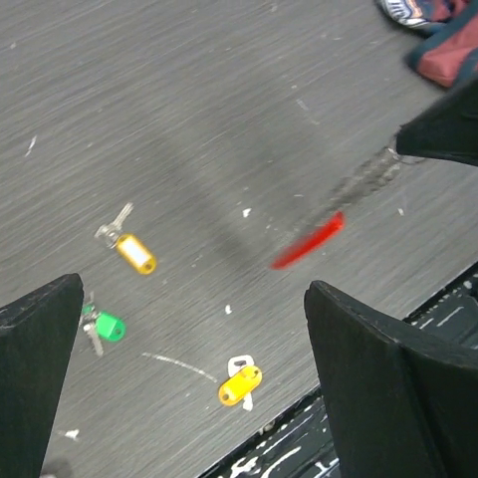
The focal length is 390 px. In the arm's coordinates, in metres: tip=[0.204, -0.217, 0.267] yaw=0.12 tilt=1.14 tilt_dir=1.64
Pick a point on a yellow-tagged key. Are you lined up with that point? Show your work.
Yellow-tagged key: pixel (248, 377)
Where the gripper would land, going straight down: (166, 319)
Gap right in the picture ≈ 0.084 m
Gap up in the picture ≈ -0.056 m
Picture right, in the arm's axes = (cos(yaw), sin(yaw)) = (cos(0.12), sin(0.12)) = (0.993, 0.120)
Picture up, in the arm's axes = (-sin(yaw), cos(yaw)) = (-0.120, 0.993)
Move = gap right × picture right + gap up × picture up = 0.084 × (0.993, 0.120) + (-0.056) × (-0.120, 0.993) = (0.090, -0.046) m
Target = tip + move = (0.204, -0.217) + (0.090, -0.046) = (0.294, -0.263) m
Length of the move = √(0.090² + (-0.046)²) = 0.101 m
Lined up (within 0.02 m)? 0.101 ≥ 0.02, so no
